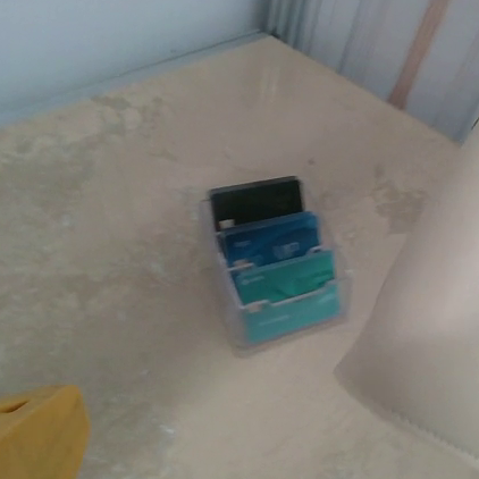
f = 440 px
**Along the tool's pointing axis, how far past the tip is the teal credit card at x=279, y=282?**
About 0.238 metres, forward only.

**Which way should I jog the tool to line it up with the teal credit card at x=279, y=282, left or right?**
Left, I think.

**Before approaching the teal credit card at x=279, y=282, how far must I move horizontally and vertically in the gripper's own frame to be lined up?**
The gripper should go 0.016 metres to the left and 0.119 metres down.

